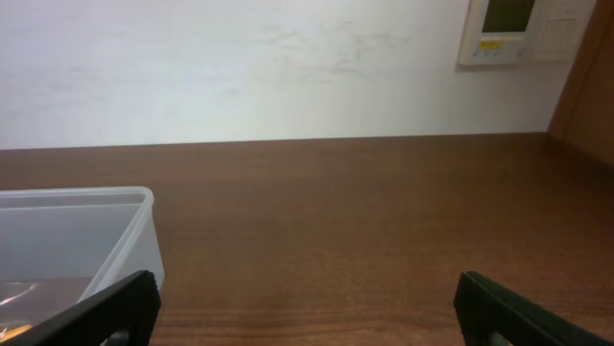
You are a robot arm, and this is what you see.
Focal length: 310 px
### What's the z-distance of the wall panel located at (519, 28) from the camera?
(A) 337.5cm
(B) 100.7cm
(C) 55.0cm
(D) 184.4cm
C

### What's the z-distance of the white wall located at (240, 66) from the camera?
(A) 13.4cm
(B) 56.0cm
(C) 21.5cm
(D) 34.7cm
B

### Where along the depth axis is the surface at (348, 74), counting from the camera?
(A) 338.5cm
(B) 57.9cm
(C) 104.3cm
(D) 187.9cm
B

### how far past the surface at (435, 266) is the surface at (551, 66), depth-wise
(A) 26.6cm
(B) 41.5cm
A

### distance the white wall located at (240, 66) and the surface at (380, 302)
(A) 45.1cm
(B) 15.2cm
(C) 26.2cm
A

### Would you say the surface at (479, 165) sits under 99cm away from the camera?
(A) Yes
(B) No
A

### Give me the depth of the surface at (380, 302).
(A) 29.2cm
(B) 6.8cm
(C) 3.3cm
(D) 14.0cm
A

